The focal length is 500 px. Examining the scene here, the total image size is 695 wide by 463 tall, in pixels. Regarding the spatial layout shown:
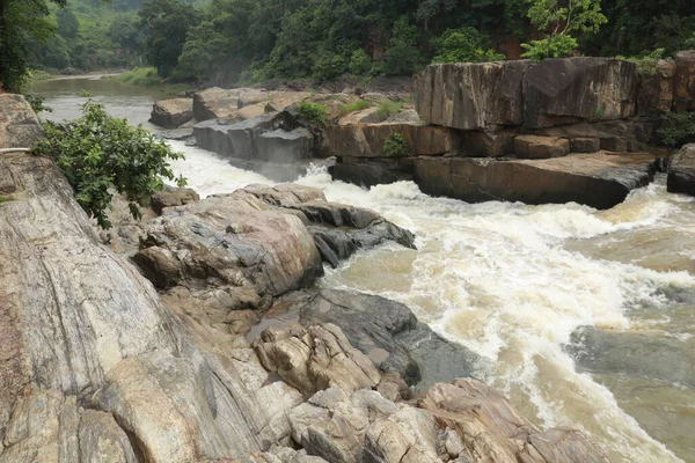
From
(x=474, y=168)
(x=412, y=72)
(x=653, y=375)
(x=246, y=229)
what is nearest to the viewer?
(x=653, y=375)

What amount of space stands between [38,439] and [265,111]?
21347 mm

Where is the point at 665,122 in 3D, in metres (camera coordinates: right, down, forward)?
(10.19, -3.51, 15.88)

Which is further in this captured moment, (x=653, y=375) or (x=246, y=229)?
(x=246, y=229)

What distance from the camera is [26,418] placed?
13.8ft

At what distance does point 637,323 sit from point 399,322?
13.6 feet

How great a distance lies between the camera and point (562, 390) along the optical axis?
23.4ft

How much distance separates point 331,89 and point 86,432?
3412cm

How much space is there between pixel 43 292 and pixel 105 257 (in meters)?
0.89

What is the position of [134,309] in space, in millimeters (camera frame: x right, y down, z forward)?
(-2381, 876, 5551)

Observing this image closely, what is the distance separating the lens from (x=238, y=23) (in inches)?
1948

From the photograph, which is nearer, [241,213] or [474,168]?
[241,213]

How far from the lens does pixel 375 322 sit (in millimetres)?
8547

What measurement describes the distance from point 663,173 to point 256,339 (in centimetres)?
1393

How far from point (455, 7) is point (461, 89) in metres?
18.2

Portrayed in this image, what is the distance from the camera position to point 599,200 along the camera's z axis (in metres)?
13.9

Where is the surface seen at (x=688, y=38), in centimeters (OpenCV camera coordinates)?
(1284, -726, 1866)

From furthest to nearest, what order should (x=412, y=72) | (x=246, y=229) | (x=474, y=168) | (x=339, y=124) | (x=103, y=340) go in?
(x=412, y=72)
(x=339, y=124)
(x=474, y=168)
(x=246, y=229)
(x=103, y=340)

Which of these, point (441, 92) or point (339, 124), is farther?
point (339, 124)

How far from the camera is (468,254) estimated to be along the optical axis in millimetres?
11562

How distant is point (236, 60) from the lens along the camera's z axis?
49375 mm

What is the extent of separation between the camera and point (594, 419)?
6555mm

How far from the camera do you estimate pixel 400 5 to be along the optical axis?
115ft
